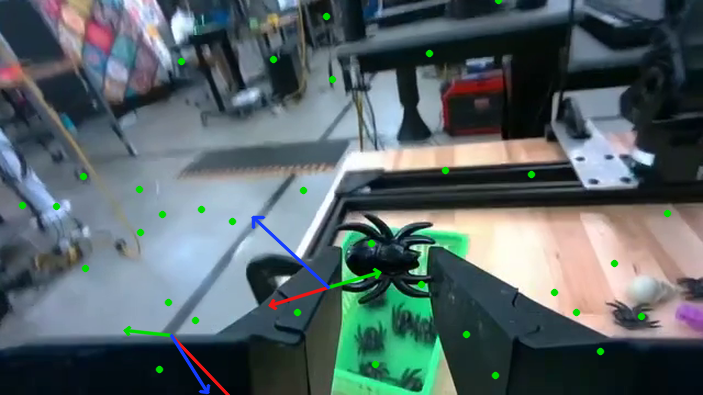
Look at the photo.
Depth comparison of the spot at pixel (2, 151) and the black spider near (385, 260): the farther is the spot at pixel (2, 151).
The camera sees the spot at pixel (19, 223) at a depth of 2.67 m.
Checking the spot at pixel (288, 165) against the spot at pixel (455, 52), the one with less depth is the spot at pixel (455, 52).
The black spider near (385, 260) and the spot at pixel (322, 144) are 2.88 m apart.
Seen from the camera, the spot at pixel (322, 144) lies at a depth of 2.93 m.
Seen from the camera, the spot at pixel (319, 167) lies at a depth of 2.60 m.
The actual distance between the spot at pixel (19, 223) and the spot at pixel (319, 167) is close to 2.32 m.
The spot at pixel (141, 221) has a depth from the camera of 2.47 m.
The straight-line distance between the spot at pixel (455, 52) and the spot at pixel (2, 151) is 3.12 m.
